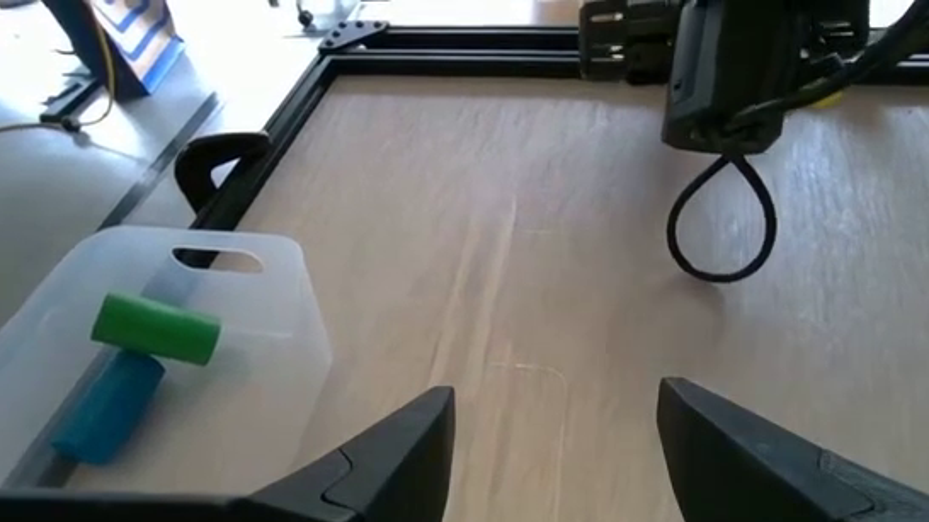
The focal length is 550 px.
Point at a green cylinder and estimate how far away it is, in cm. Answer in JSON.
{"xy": [145, 325], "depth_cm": 31.0}
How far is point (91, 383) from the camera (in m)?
0.31
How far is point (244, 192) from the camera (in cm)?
44.0
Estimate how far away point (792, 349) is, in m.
0.32
